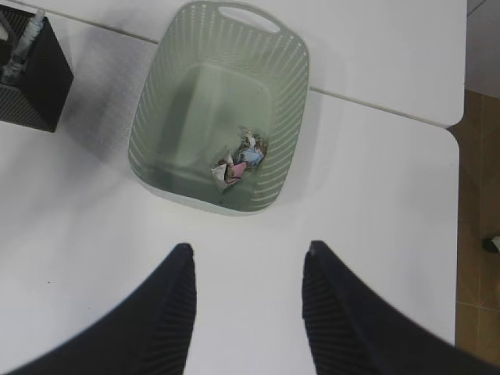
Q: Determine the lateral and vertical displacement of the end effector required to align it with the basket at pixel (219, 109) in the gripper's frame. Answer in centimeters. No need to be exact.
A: You'd move 3 cm to the left and 5 cm down.
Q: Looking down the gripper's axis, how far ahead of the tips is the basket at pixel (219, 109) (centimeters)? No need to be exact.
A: The basket at pixel (219, 109): 36 cm.
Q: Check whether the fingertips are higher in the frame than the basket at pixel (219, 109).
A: No.
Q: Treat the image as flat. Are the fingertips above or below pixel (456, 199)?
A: In the image, the fingertips are below pixel (456, 199).
